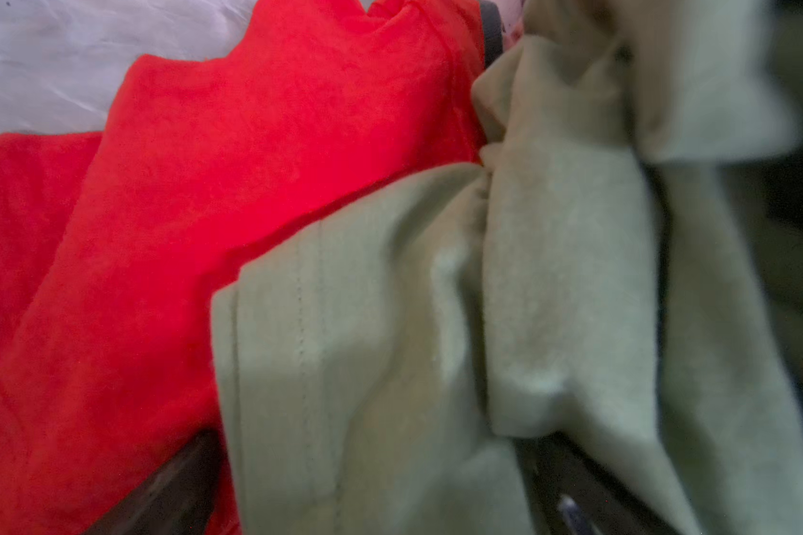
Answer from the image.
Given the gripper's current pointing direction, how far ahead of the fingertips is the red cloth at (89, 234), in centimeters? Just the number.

3.1

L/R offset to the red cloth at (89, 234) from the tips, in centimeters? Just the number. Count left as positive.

8.6

